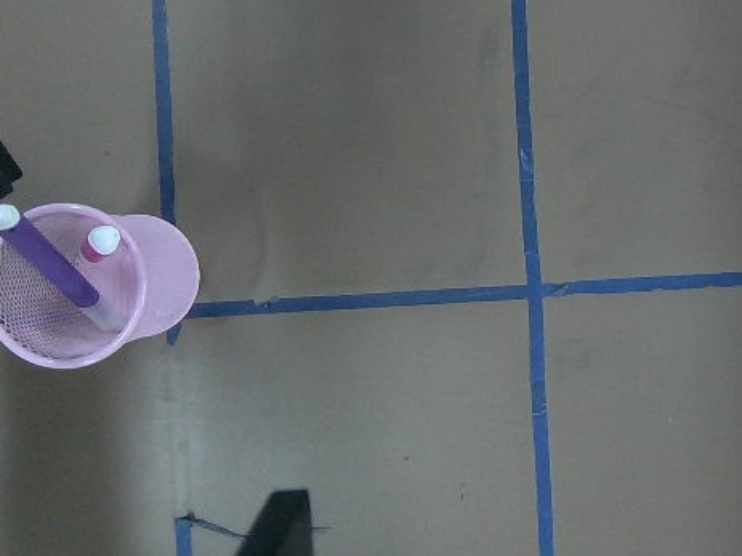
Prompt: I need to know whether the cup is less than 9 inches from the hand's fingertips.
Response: No.

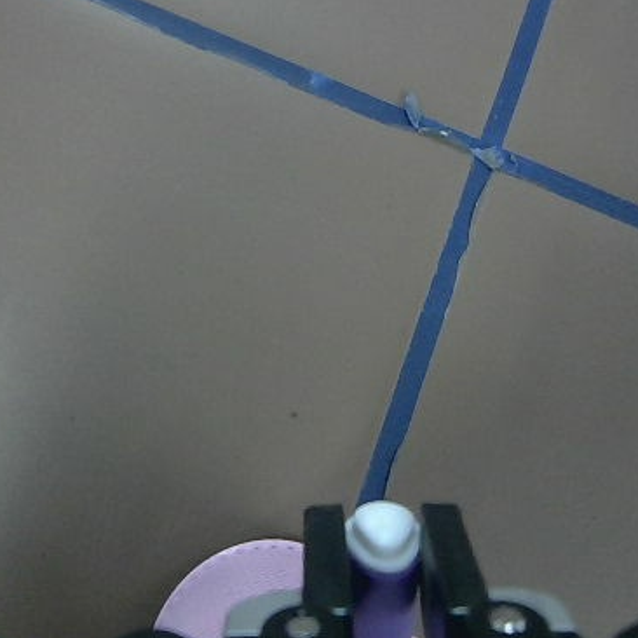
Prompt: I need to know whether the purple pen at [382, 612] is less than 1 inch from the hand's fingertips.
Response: Yes.

